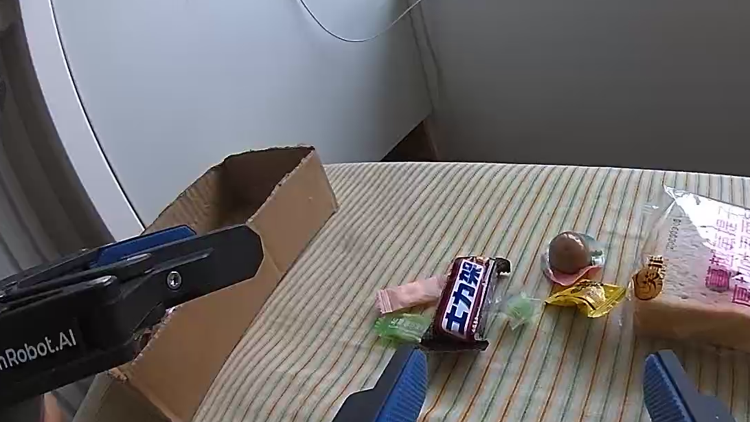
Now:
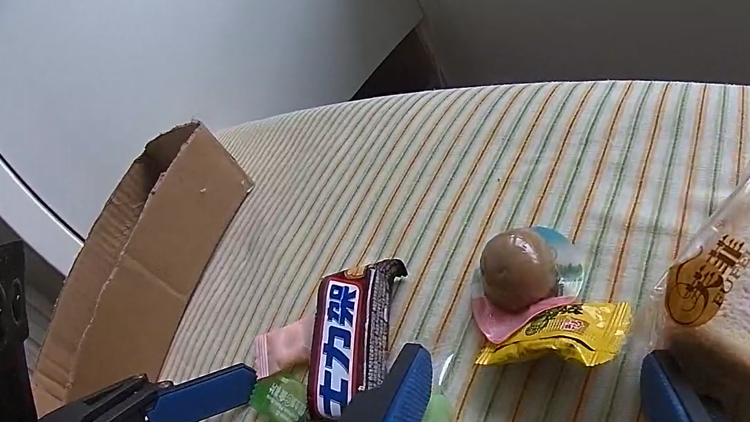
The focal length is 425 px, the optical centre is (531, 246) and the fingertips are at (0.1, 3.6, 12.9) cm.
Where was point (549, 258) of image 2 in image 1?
[587, 246]
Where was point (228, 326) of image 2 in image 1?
[334, 293]
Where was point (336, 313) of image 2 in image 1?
[466, 276]
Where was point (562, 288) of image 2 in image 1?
[594, 262]
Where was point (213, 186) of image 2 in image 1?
[315, 198]
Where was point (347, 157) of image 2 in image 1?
[432, 195]
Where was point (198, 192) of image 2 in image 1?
[307, 198]
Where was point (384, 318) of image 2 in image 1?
[491, 276]
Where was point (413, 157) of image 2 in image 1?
[486, 199]
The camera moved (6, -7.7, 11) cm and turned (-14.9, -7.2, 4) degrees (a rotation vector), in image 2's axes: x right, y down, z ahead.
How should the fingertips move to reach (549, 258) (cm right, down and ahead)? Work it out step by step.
Match in image 1: (587, 246)
Lens distortion: small
Corrected for the turn = (587, 246) rotated by (14.9, 7.2, -4) degrees = (642, 125)
Disparity in y = 125 − 258 = -133 px
Pixels from centre = 125 − 246 = -121 px
Depth = (focal length × move down − pixels from centre × move ahead) / disparity = (425 × (-7.7) − (-121) × 11) / (-133) = (-3272.5 − (-1331)) / (-133) = -1941.5 / (-133) = 14.6 cm
Right of the camera = (x − centre x) × depth / focal length = (549 − 531) × 14.6 / 425 = 0.6 cm
Down from the camera = (y − centre y) × depth / focal length = (258 − 246) × 14.6 / 425 = 0.4 cm
From the fingertips = (right, down, depth) − fingertips = (0.6, 0.4, 14.6) − (0.1, 3.6, 12.9) = (0.5, -3.2, 1.7) cm
Is that point where the fingertips would close? no
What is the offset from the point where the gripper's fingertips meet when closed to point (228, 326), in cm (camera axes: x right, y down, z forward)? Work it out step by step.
Match in image 1: (334, 293)
Lens distortion: too large to triangulate
Depth by eye ≈ 18.3 cm
Right of the camera ≈ -16.3 cm
Down from the camera ≈ 4.3 cm
From the fingertips = (right, down, depth) − fingertips = (-16.3, 4.3, 18.3) − (0.1, 3.6, 12.9) = (-16.4, 0.7, 5.4) cm
Is that point where the fingertips would close? no
